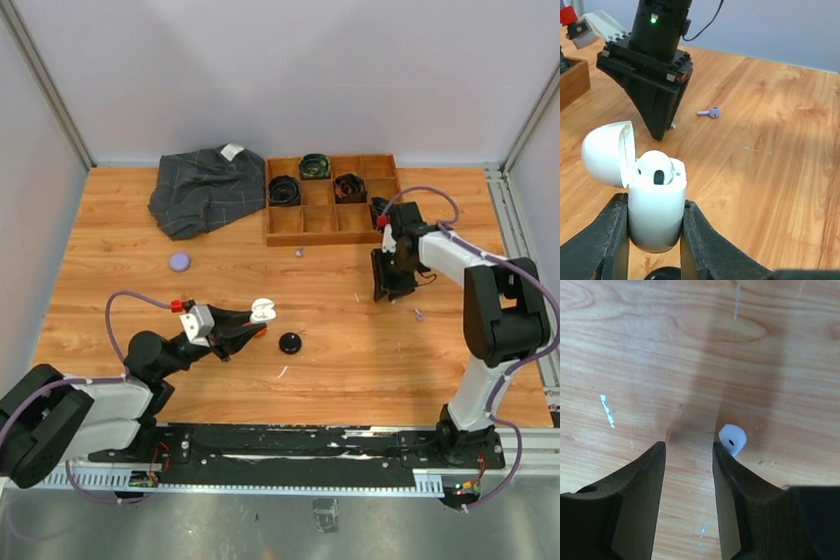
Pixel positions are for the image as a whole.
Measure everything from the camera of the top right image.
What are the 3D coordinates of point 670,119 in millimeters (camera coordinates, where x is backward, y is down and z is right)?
(-466, -26, -39)

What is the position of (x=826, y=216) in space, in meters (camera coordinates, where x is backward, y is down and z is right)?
(-0.380, 0.079, 0.129)

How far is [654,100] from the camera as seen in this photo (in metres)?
0.424

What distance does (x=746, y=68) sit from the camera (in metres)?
0.673

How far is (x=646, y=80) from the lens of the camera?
0.404 m

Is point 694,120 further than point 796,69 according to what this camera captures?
No

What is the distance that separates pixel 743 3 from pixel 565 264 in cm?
76.3

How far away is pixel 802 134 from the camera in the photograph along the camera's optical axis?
1.652 ft

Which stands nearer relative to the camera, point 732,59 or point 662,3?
point 662,3

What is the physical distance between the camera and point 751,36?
0.792 m

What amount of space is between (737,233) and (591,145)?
0.258 metres

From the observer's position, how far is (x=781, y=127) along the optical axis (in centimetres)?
51.4

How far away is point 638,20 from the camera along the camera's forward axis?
394 millimetres

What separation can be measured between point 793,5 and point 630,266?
61.5 cm

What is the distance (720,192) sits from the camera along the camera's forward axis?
1.299 feet

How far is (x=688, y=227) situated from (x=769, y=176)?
0.328 m

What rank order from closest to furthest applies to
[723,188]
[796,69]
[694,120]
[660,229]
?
[660,229]
[723,188]
[694,120]
[796,69]
